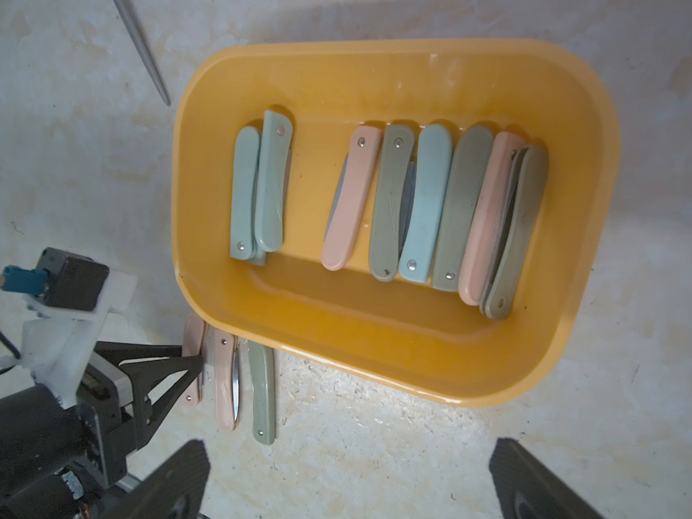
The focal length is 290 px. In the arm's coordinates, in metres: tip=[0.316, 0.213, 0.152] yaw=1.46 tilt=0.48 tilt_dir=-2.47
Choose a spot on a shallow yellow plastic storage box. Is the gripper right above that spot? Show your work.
Shallow yellow plastic storage box: at (397, 332)
Where the gripper would land: (416, 322)
Error right in the picture ≈ -0.012 m
Error up in the picture ≈ -0.006 m
Picture right, in the arm's axes = (cos(yaw), sin(yaw)) = (cos(1.46), sin(1.46)) = (0.111, 0.994)
Picture up, in the arm's axes = (-sin(yaw), cos(yaw)) = (-0.994, 0.111)
Move = error right × picture right + error up × picture up = -0.012 × (0.111, 0.994) + (-0.006) × (-0.994, 0.111) = (0.005, -0.013) m
Target = tip + move = (0.316, 0.213) + (0.005, -0.013) = (0.321, 0.200) m
Length of the move = √(0.005² + (-0.013)²) = 0.014 m
Lined up (within 0.02 m)? 0.014 < 0.02, so yes
